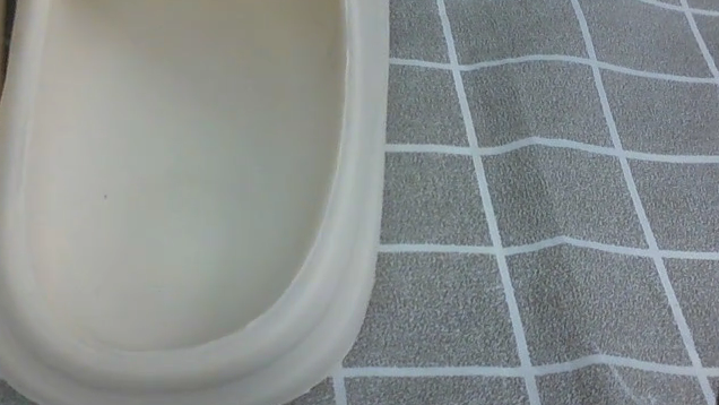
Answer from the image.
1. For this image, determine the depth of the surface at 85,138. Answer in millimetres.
about 256 mm
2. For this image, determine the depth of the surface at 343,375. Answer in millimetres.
about 243 mm
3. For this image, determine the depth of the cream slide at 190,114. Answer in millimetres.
about 270 mm
